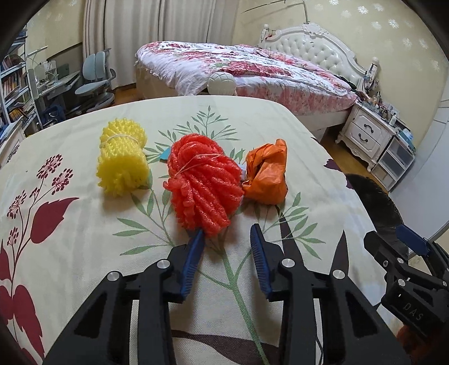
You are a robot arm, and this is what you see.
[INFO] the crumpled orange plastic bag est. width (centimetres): 3
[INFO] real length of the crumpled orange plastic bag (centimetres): 5
